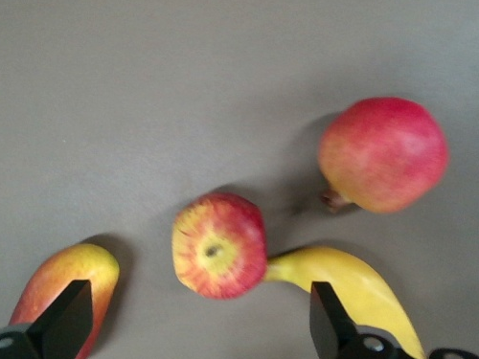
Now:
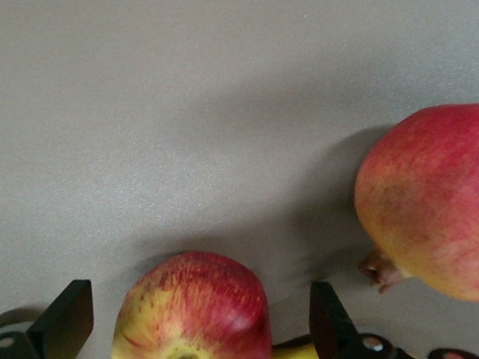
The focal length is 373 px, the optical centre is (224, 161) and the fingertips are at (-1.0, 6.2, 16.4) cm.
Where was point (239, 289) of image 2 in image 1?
[247, 207]
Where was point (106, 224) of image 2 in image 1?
[157, 177]
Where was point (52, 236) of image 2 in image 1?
[120, 186]
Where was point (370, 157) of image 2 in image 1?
[326, 130]
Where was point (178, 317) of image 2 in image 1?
[211, 220]
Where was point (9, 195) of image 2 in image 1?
[90, 158]
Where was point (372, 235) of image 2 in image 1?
[325, 175]
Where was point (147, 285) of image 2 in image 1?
[190, 206]
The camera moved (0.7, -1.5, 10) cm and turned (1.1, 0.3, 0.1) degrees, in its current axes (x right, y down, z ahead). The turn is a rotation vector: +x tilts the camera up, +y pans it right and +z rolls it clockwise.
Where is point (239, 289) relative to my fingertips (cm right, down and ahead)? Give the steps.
Same point in image 1: (247, 207)
Lens distortion: small
Corrected for the turn = (247, 207) rotated by (-1.1, -0.3, -0.1) degrees = (245, 214)
Disparity in y = 214 − 289 = -75 px
Pixels from centre = 214 − 161 = 53 px
Depth = (focal length × move down − pixels from centre × move ahead) ÷ disparity = (373 × (-1.5) − 53 × 10) ÷ (-75) = (-559.5 − 530) ÷ (-75) = -1089.5 ÷ (-75) = 14.5 cm
Right of the camera = (x − centre x) × depth ÷ focal length = (239 − 224) × 14.5 ÷ 373 = 0.6 cm
Down from the camera = (y − centre y) × depth ÷ focal length = (289 − 161) × 14.5 ÷ 373 = 5.0 cm
From the fingertips = (right, down, depth) − fingertips = (0.6, 5.0, 14.5) − (-1.0, 6.2, 16.4) = (1.6, -1.2, -1.9) cm
Between the fingers? maybe
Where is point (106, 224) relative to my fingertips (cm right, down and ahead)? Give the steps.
Same point in image 1: (157, 177)
Lens distortion: small
Corrected for the turn = (157, 177) rotated by (-1.1, -0.3, -0.1) degrees = (155, 184)
Disparity in x = 155 − 106 = 49 px
Pixels from centre = 155 − 224 = -69 px
Depth = (focal length × move right − pixels from centre × move ahead) ÷ disparity = (373 × 0.7 − (-69) × 10) ÷ 49 = (261.1 − (-690)) ÷ 49 = 951.1 ÷ 49 = 19.4 cm
Right of the camera = (x − centre x) × depth ÷ focal length = (106 − 224) × 19.4 ÷ 373 = -6.1 cm
Down from the camera = (y − centre y) × depth ÷ focal length = (224 − 161) × 19.4 ÷ 373 = 3.3 cm
From the fingertips = (right, down, depth) − fingertips = (-6.1, 3.3, 19.4) − (-1.0, 6.2, 16.4) = (-5.1, -2.9, 3.0) cm
Between the fingers? no
